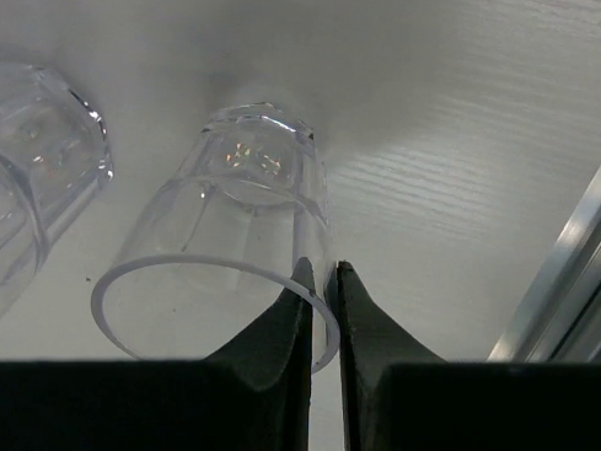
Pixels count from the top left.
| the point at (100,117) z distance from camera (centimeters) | 19 |
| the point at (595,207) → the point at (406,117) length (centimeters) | 8 |
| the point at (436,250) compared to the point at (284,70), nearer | point at (284,70) |
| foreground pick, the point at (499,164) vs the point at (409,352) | point at (409,352) |
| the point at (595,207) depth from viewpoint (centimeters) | 17 |
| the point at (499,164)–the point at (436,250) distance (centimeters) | 4 |
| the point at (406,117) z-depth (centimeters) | 17 |
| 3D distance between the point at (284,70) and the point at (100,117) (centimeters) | 8 |
